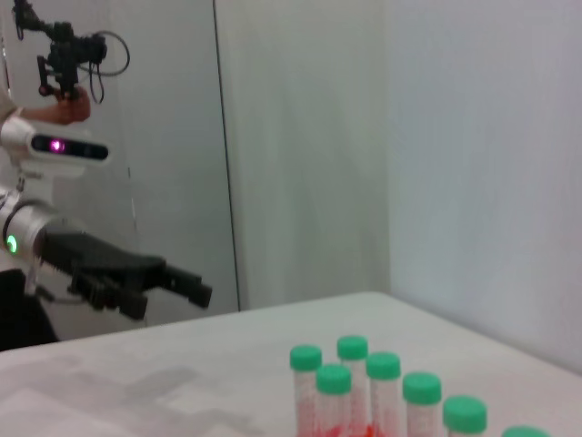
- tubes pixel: x=353, y=367
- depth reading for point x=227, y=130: 1.89 m
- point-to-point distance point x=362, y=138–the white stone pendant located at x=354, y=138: not found
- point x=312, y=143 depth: 1.40 m
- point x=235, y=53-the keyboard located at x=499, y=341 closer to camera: not in this picture
